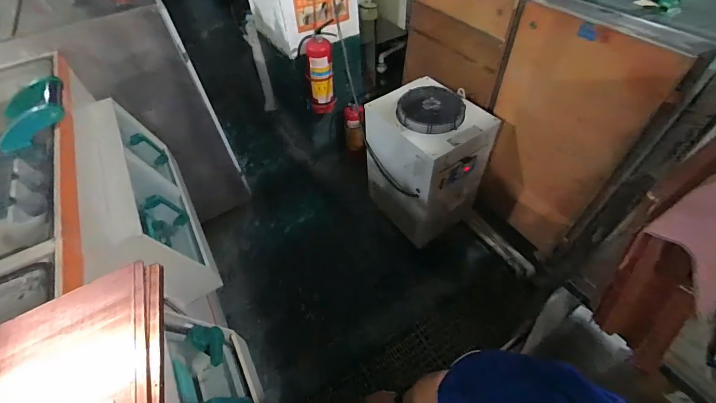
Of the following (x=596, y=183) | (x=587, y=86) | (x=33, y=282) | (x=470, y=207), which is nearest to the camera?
(x=33, y=282)

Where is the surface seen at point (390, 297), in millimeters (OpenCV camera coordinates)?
(176, 519, 1773)

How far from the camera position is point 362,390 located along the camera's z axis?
1444 millimetres

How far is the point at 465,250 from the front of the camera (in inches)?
77.65

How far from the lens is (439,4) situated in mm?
1543

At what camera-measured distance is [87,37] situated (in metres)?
1.184

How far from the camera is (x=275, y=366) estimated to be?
4.959 feet

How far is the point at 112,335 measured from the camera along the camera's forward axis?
37.0 centimetres

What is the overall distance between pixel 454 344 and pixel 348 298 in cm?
57.3

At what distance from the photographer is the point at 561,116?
1313mm

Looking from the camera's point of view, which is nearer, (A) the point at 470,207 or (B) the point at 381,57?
(A) the point at 470,207

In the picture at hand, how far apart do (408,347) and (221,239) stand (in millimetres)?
1250

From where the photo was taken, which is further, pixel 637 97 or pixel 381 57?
pixel 381 57

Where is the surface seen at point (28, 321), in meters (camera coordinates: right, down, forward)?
(-0.406, 0.147, 0.403)

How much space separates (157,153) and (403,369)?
1.364 m

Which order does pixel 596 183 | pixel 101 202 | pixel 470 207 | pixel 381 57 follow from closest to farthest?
pixel 101 202
pixel 596 183
pixel 470 207
pixel 381 57

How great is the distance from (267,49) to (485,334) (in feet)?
6.842

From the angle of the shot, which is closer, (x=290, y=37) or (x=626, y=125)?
(x=626, y=125)

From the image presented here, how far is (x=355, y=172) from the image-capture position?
2.210 metres

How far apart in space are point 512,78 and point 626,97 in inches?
16.69

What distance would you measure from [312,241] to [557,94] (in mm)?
1515

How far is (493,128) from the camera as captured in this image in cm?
139.2

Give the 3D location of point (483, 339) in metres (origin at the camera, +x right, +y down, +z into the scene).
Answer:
(0.586, 0.644, 1.531)
